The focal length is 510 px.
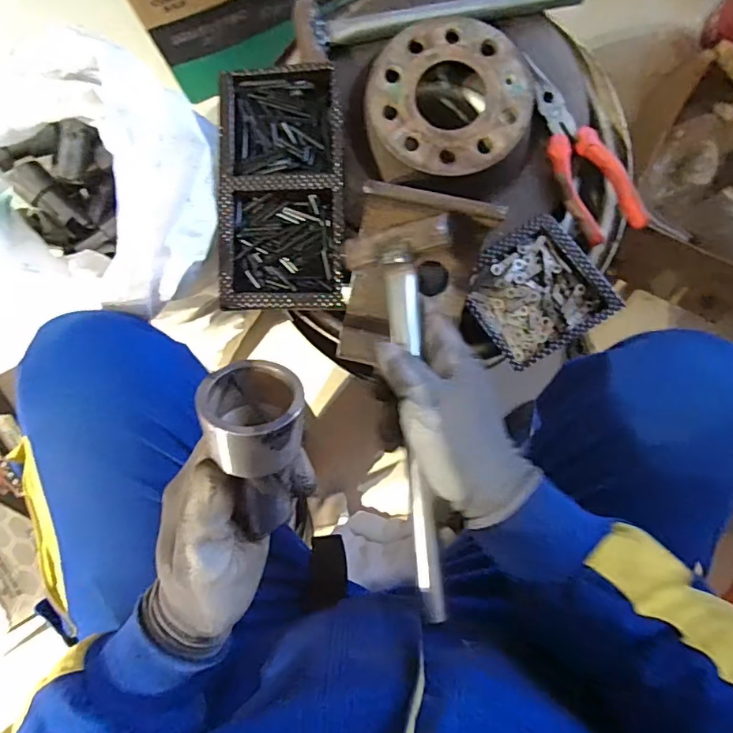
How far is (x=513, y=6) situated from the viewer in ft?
1.586

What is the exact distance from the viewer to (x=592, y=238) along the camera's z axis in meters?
0.484

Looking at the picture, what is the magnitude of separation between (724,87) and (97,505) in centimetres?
100.2

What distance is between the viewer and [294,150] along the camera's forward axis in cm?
47.1

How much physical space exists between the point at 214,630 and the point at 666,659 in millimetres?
241

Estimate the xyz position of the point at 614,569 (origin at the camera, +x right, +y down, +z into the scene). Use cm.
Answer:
(13.9, 11.3, 28.5)

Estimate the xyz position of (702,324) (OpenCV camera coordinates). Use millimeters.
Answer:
(544, -68, 824)

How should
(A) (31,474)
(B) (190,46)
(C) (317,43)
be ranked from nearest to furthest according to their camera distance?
1. (A) (31,474)
2. (C) (317,43)
3. (B) (190,46)

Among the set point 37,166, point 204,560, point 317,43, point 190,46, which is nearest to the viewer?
point 204,560

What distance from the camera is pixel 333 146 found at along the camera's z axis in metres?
0.459

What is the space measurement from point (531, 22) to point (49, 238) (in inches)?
24.00

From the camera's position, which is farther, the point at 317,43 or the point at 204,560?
the point at 317,43

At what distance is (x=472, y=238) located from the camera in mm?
427

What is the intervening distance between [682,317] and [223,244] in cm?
75.4

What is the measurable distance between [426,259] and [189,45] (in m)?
0.536

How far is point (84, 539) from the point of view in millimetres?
407

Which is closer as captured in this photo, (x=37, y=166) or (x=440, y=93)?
(x=440, y=93)

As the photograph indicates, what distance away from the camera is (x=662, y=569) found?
29.3cm

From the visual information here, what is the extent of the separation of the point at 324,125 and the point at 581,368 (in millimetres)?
314

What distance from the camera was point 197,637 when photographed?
11.07 inches

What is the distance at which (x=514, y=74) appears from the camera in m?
0.458

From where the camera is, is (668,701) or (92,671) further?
(92,671)

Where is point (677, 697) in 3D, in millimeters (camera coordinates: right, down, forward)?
(159, 170, 261)
